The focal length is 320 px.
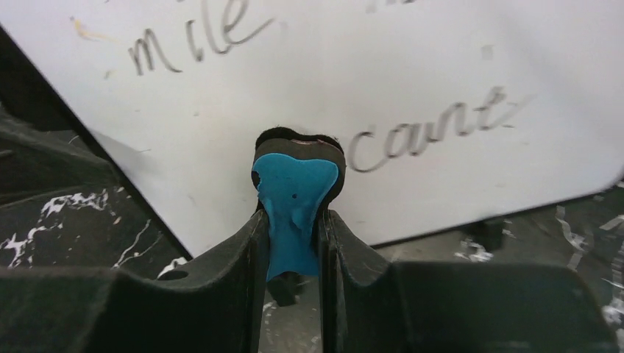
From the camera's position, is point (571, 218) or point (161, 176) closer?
point (161, 176)

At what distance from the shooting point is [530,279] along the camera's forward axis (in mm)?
34

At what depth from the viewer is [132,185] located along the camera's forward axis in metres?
0.171

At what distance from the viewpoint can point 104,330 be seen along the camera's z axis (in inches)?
1.22

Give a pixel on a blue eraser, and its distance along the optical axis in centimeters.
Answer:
[294,183], 12.2 centimeters

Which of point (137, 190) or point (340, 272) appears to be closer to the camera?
point (340, 272)

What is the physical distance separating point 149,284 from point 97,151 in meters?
0.147

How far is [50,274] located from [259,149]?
9.5 centimetres

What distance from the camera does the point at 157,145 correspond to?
0.149 metres

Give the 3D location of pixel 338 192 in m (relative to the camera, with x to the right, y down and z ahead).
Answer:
(0.010, 0.005, 0.125)

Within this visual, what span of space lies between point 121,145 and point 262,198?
7.9cm

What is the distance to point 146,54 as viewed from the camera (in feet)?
0.395

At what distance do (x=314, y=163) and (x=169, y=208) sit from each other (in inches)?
4.07

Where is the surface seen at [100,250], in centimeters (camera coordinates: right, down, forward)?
(-18.8, 6.3, 28.0)

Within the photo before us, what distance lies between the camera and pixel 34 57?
0.413 ft

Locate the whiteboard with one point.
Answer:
(412, 66)

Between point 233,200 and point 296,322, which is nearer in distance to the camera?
point 233,200

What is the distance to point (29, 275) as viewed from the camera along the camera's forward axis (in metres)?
0.033

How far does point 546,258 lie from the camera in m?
0.236
